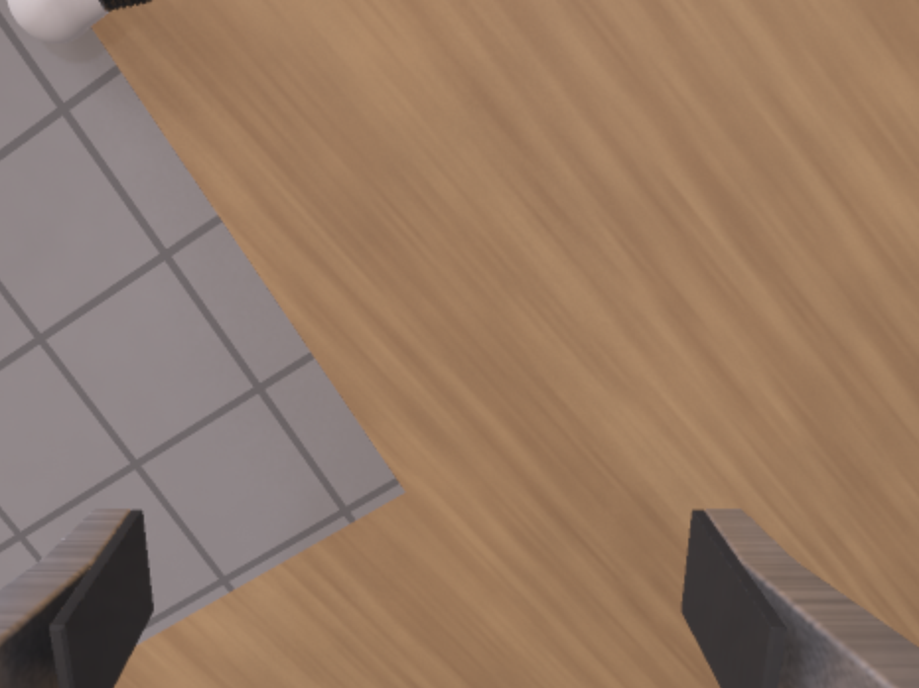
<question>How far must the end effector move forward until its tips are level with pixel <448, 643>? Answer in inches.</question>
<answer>5.0 in</answer>
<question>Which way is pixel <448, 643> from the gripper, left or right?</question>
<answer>Right</answer>
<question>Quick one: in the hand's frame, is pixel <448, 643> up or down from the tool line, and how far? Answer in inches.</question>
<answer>Down: 4.0 in</answer>
